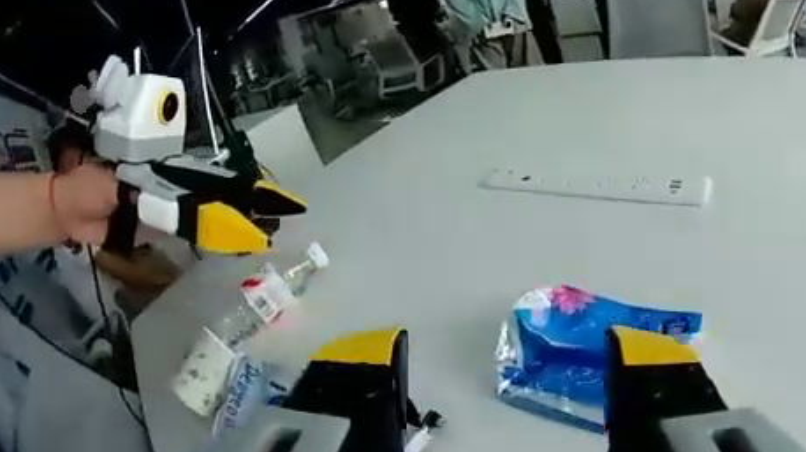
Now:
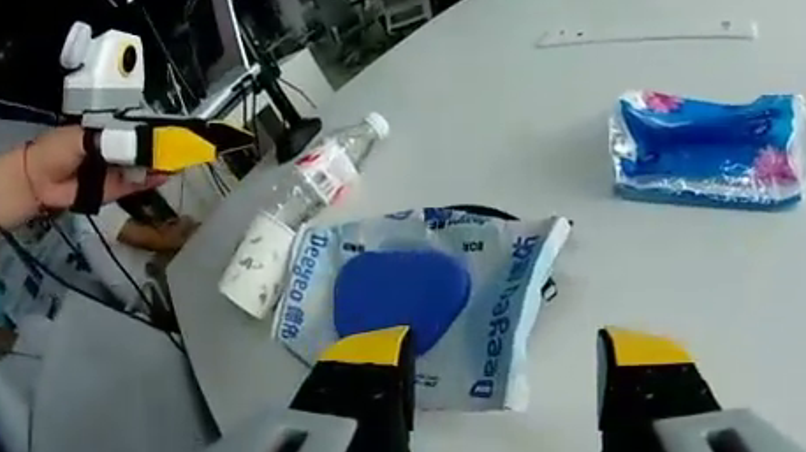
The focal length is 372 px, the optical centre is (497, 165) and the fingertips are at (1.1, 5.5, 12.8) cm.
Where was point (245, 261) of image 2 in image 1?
[192, 371]
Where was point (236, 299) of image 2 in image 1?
[184, 400]
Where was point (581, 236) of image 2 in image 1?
[458, 430]
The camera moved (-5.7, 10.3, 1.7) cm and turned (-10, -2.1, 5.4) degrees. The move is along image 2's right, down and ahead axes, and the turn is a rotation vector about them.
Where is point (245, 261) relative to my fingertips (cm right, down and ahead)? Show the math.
Match in image 1: (192, 371)
Lens distortion: too large to triangulate
Estimated depth ~ 24.6 cm
Right of the camera ~ -20.7 cm
Down from the camera ~ 7.9 cm
Offset = (right, down, depth) - fingertips = (-20.7, 7.9, 24.6) - (1.1, 5.5, 12.8) = (-21.8, 2.4, 11.8) cm
Between the fingers? no
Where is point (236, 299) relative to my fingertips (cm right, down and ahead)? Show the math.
Match in image 1: (184, 400)
Lens distortion: too large to triangulate
Estimated depth ~ 23.0 cm
Right of the camera ~ -21.0 cm
Down from the camera ~ 10.9 cm
Offset = (right, down, depth) - fingertips = (-21.0, 10.9, 23.0) - (1.1, 5.5, 12.8) = (-22.1, 5.4, 10.2) cm
Between the fingers? no
